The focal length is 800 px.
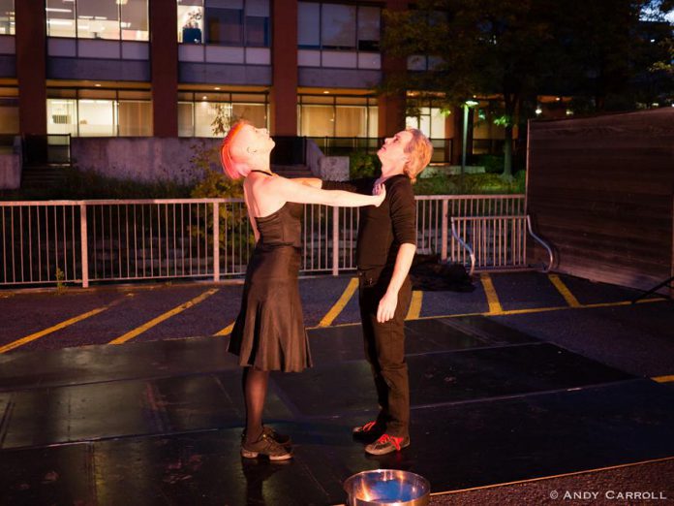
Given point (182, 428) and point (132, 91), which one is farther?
point (132, 91)

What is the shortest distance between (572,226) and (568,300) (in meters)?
2.27

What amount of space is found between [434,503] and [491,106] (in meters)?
29.2

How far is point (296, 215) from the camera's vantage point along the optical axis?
16.3 feet

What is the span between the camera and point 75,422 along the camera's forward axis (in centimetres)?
587

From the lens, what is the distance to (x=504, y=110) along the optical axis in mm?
31875

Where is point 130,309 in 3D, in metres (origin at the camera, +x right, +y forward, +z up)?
(-2.66, 10.34, -0.73)

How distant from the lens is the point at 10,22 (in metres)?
34.6

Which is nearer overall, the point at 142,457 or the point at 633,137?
the point at 142,457

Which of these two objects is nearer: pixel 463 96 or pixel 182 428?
pixel 182 428

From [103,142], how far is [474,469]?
2383 cm

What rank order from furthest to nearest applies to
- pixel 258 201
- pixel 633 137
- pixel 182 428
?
pixel 633 137, pixel 182 428, pixel 258 201

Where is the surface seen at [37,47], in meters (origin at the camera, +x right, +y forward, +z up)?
(-12.59, 33.78, 8.60)

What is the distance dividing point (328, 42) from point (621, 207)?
2860 cm

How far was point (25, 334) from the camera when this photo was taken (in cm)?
893

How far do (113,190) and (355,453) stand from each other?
1523 cm

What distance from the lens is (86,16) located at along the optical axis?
3534cm

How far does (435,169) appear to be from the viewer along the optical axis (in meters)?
37.6

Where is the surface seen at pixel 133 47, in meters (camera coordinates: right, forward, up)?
(-8.99, 35.47, 9.03)

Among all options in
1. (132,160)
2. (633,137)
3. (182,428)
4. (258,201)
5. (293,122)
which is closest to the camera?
(258,201)

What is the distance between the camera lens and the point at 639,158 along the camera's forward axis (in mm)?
11305

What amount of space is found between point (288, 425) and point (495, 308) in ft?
17.1

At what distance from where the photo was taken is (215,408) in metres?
6.19
